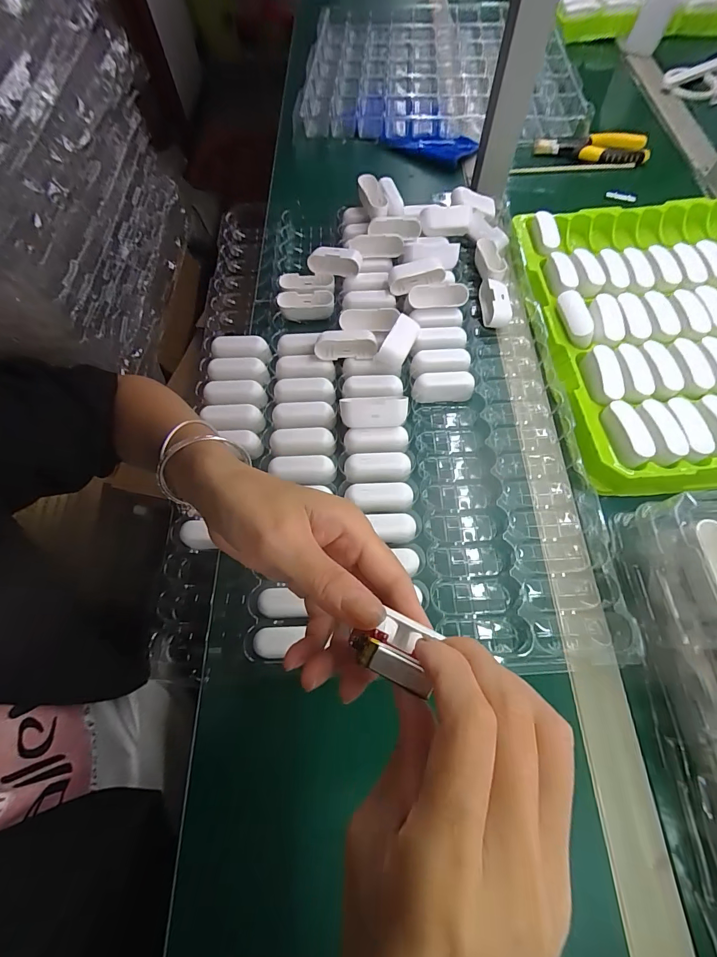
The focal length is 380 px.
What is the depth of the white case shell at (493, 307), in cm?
45.0
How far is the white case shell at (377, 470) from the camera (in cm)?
37.3
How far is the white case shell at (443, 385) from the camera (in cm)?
41.5
